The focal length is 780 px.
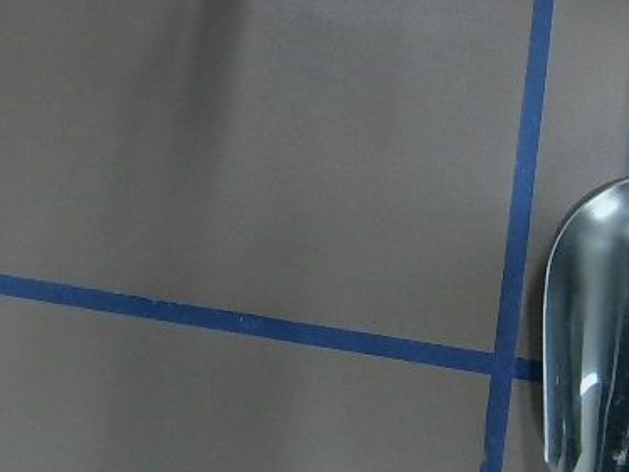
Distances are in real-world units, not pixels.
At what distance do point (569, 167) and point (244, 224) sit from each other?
0.16 meters

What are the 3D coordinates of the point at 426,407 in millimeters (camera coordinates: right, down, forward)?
(53, 81, 380)

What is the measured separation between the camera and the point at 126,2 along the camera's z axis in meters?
0.39

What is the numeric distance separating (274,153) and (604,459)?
0.678 ft

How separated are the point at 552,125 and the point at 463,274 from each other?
0.288 ft

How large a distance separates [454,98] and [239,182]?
11.6 centimetres

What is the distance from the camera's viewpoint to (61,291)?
381 millimetres

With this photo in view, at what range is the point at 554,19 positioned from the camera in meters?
0.40

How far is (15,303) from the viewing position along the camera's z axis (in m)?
0.38

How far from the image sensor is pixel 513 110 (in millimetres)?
392

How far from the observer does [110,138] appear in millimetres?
388

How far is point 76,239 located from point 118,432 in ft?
0.31

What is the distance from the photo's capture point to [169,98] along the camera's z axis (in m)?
0.39

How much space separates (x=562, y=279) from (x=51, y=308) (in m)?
0.24

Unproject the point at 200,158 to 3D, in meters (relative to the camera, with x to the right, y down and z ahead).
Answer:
(-0.057, -0.039, 0.388)

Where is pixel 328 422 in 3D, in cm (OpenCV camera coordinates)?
(0.6, 8.8, 37.9)

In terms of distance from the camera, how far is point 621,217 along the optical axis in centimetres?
35.2

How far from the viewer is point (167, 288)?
38.3cm
